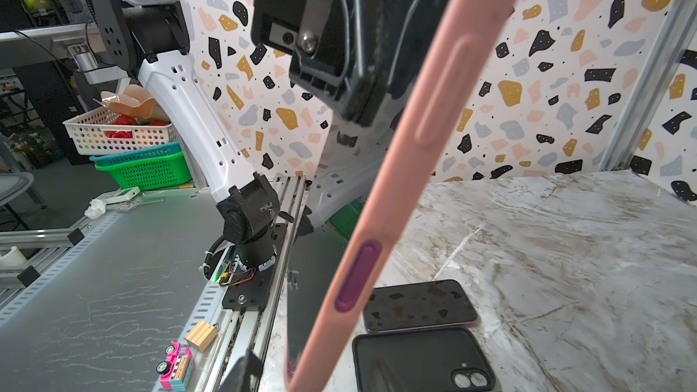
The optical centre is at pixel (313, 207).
[request] from the fingertips to the purple side button, what's the x, y, z offset in inches? axes are x forward, y left, z up.
[reply] (-1.3, -0.6, 1.7)
[request] vector from the fingertips to the bare phone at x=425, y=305, camera axes (x forward, y left, z up), in inches?
[reply] (11.4, -6.3, -2.9)
